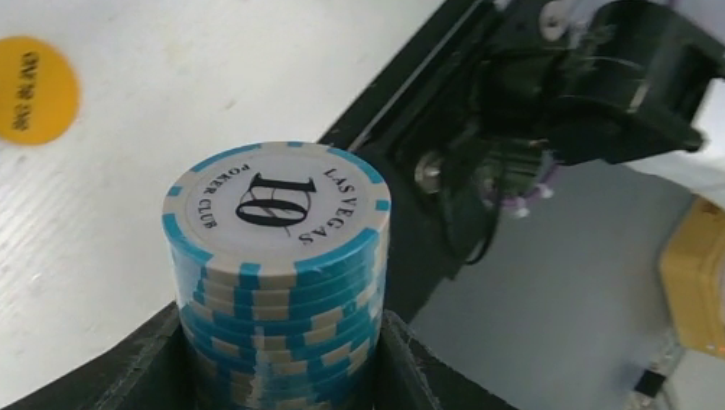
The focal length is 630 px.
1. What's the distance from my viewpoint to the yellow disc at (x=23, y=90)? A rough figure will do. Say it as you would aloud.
Two hundred seventy-two millimetres
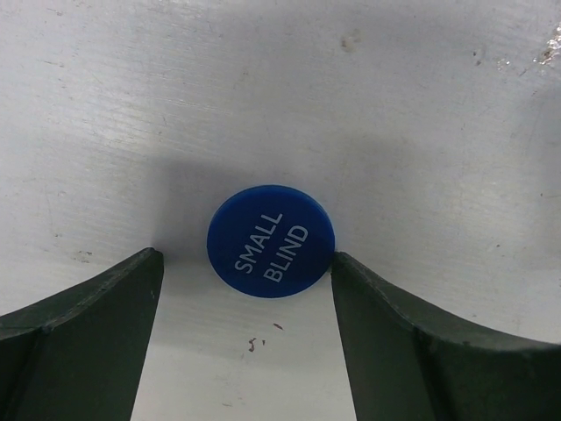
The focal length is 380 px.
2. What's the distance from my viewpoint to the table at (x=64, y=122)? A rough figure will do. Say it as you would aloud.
One hundred twenty-four millimetres
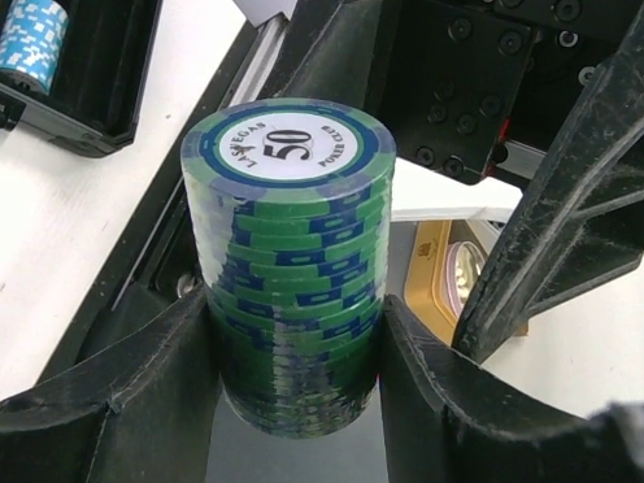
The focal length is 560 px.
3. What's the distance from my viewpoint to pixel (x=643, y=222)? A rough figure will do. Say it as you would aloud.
One hundred fifty millimetres
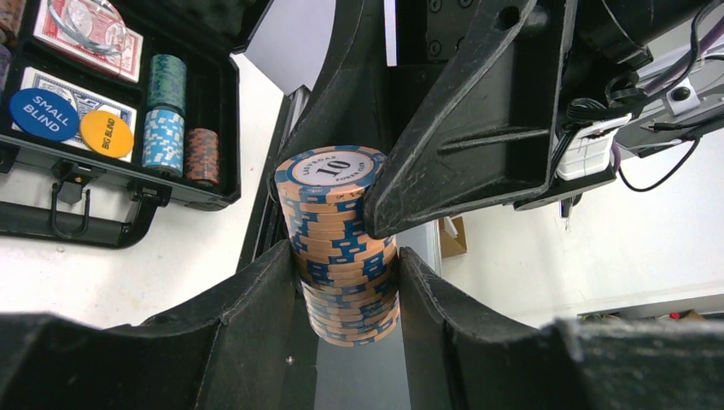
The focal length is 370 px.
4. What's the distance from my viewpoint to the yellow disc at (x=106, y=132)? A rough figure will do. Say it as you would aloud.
Three hundred fifty-two millimetres
